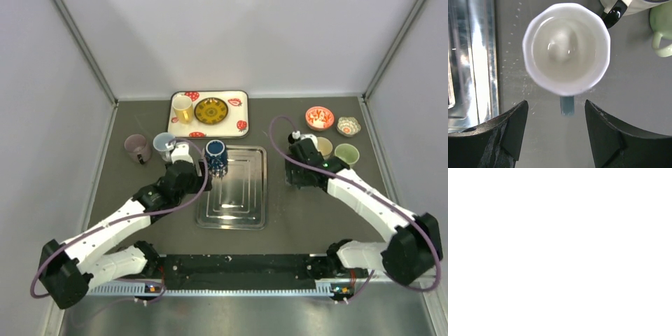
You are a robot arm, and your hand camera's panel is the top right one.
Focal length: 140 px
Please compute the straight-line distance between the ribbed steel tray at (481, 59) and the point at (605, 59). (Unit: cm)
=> 21 cm
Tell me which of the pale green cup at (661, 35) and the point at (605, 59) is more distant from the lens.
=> the pale green cup at (661, 35)
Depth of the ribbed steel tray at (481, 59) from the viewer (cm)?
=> 23 cm
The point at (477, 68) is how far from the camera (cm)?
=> 24 cm
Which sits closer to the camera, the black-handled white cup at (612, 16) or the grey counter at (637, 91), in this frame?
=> the black-handled white cup
